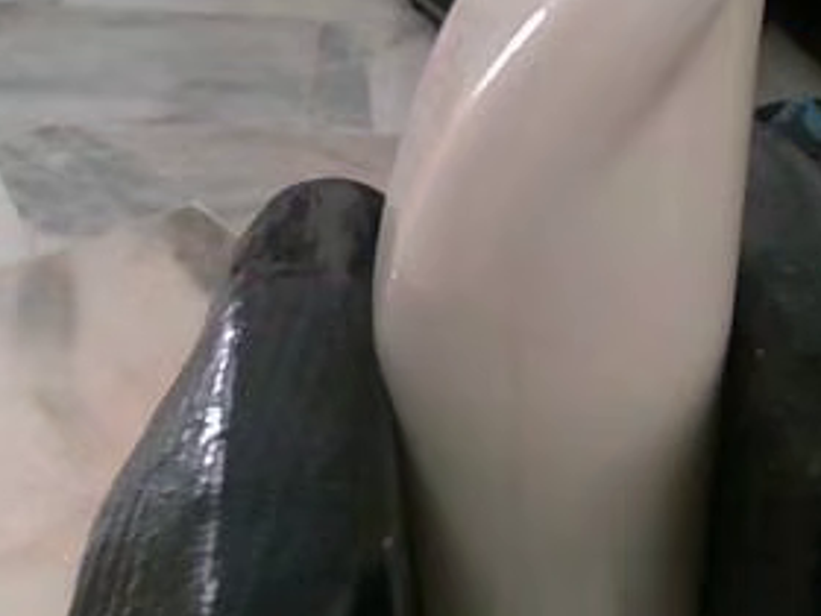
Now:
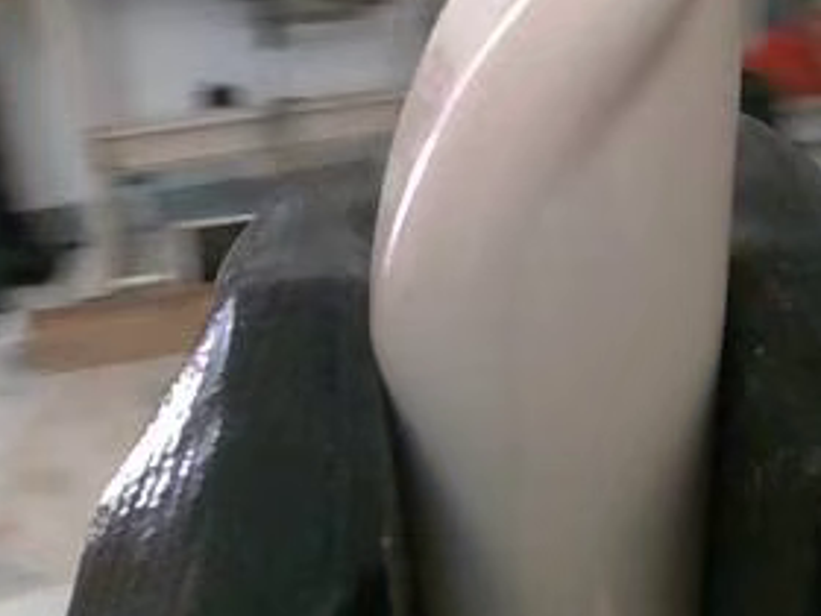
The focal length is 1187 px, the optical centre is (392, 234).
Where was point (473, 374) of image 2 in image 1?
moved
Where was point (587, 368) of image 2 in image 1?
moved
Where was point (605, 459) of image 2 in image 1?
on the gripper
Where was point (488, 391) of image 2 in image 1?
moved
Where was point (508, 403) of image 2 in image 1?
moved
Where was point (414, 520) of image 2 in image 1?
on the gripper
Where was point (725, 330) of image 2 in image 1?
on the gripper
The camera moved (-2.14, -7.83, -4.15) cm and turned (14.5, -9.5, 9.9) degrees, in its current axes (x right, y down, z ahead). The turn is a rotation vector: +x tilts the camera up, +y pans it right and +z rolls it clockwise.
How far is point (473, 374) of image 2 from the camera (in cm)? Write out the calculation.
Same point in image 1: it moved, so can't triangulate
Estimated depth ≈ 6.3 cm
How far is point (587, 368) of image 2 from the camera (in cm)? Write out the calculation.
Same point in image 1: it moved, so can't triangulate
Estimated depth ≈ 6.2 cm
